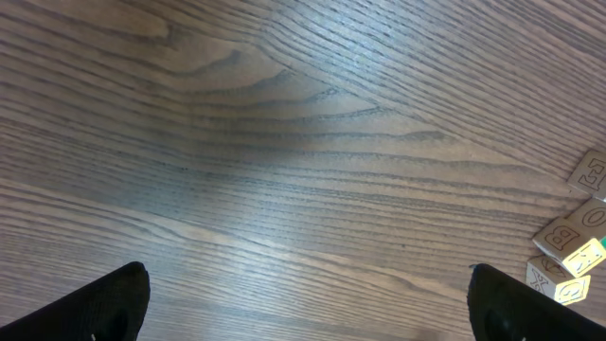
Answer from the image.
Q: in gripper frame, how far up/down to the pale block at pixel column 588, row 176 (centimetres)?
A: Down: 3.2 centimetres
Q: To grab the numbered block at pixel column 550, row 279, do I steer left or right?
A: Right
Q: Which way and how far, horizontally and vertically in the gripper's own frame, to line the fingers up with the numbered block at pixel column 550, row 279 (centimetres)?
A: Right: 20.7 centimetres and down: 12.2 centimetres
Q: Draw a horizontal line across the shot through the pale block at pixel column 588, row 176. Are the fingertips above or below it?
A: Below
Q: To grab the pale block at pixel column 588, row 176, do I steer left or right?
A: Right
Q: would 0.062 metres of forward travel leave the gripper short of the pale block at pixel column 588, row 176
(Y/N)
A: Y
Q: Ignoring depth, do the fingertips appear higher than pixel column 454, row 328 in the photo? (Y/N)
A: Y
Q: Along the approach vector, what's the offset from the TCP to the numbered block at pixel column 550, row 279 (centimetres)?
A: About 11.9 centimetres
